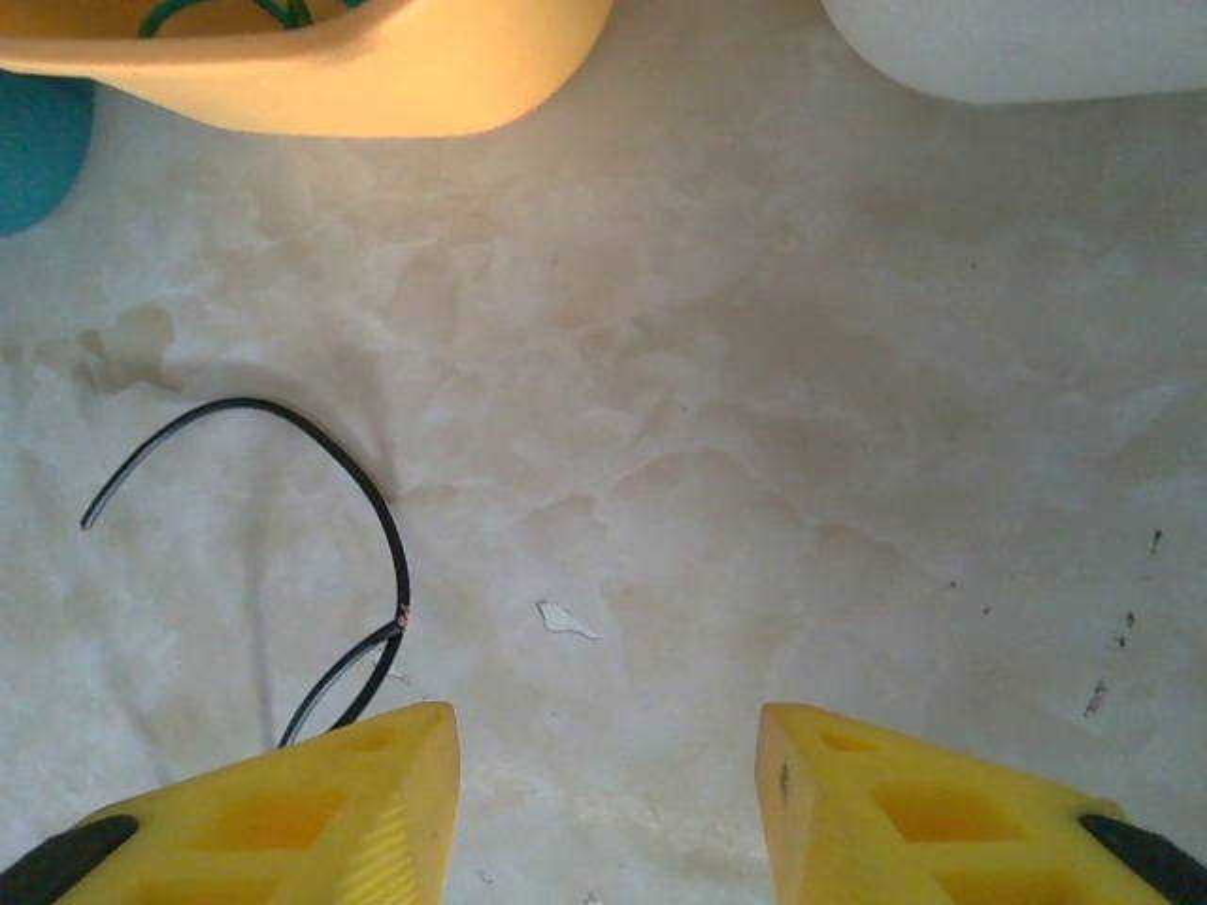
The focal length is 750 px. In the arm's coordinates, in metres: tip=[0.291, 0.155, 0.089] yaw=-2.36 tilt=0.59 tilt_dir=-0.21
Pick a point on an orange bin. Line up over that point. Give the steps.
Orange bin: pixel (383, 66)
Spot straight below the gripper: (727, 627)
Gap right in the image ≈ -0.051 m
Gap up in the image ≈ 0.109 m
Image right, in the arm's axes = (cos(yaw), sin(yaw)) = (cos(-2.36), sin(-2.36)) = (-0.710, -0.704)
Image up, in the arm's axes = (-sin(yaw), cos(yaw)) = (0.704, -0.710)
Move = gap right · image right + gap up · image up = -0.051 · (-0.710, -0.704) + 0.109 · (0.704, -0.710) = (0.113, -0.041) m
Goal = tip + move = (0.291, 0.155) + (0.113, -0.041) = (0.404, 0.114) m
Length of the move = √(0.113² + (-0.041)²) = 0.120 m
Lined up to begin with (within 0.02 m)? 0.120 ≥ 0.02, so no
